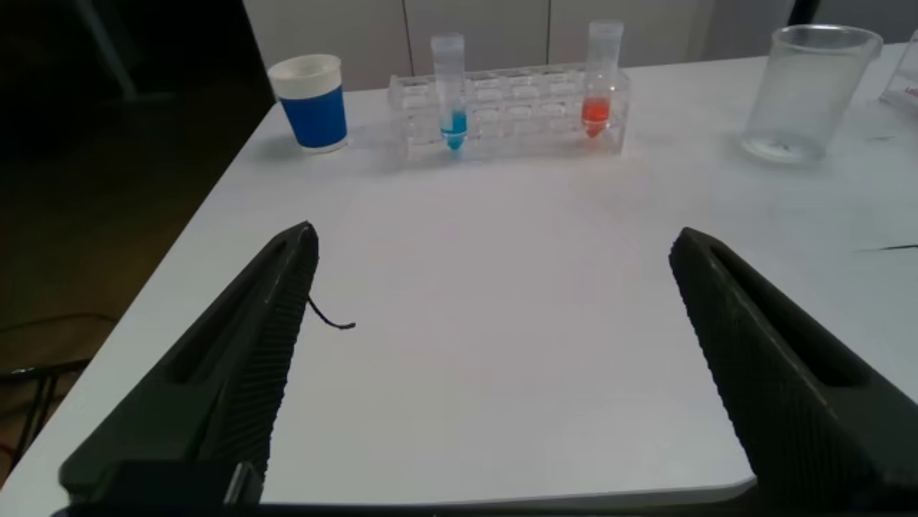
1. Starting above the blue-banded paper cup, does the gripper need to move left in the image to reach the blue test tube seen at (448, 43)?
no
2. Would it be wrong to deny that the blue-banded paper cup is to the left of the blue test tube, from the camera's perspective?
yes
